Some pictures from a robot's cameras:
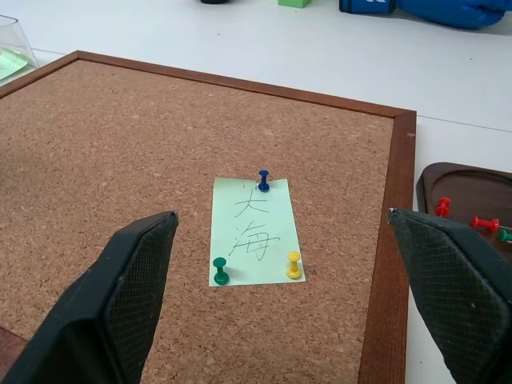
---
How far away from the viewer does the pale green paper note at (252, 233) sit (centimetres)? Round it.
18 centimeters
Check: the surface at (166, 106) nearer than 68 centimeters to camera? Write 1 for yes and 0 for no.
1
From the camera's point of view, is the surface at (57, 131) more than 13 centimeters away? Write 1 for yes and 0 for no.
1
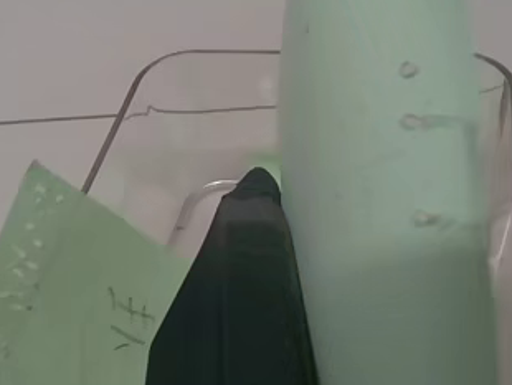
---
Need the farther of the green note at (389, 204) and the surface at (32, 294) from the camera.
The surface at (32, 294)
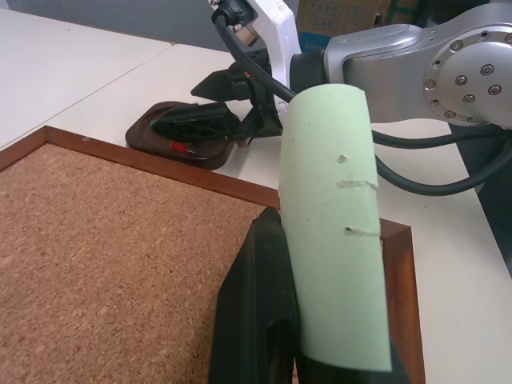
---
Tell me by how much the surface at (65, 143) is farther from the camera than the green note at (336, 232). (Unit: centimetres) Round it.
18 centimeters
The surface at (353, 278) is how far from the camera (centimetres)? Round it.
6 centimeters
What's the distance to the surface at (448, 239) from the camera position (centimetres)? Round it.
21 centimeters
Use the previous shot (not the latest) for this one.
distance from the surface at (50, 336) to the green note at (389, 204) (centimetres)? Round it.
12 centimeters
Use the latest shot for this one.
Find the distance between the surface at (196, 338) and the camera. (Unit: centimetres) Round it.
14 centimeters
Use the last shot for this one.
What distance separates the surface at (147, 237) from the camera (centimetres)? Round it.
18 centimeters
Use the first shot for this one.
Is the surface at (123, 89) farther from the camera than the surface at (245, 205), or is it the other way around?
The surface at (123, 89)
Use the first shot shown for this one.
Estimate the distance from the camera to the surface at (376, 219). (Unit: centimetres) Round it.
19 centimeters
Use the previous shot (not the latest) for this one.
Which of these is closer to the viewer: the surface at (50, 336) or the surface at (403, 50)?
The surface at (403, 50)
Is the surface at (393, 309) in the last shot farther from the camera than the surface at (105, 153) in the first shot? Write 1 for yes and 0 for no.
0
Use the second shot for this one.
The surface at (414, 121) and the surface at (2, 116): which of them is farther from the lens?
The surface at (2, 116)
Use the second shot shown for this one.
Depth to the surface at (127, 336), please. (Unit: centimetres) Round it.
16 centimeters
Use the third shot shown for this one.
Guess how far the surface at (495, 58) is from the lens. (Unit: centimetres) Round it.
16 centimeters
